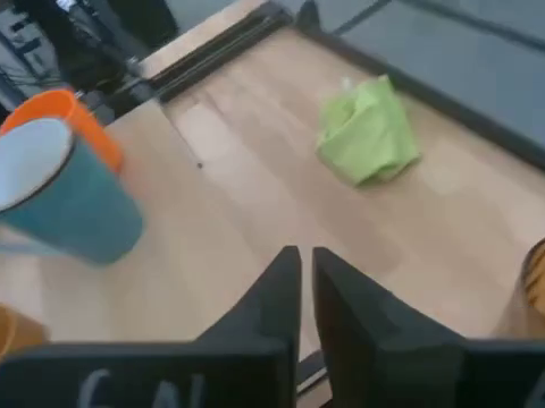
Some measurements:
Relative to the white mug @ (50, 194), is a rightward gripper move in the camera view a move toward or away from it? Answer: away from
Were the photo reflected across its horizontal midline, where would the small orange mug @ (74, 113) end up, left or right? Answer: left
